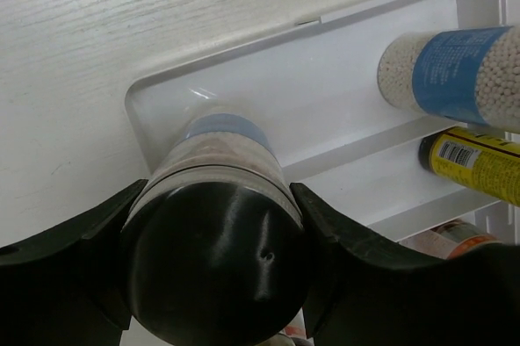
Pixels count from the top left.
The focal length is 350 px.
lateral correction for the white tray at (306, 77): right
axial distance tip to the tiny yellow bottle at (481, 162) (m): 0.06
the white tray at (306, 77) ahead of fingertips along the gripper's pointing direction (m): 0.12
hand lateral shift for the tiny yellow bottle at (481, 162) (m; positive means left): -0.18
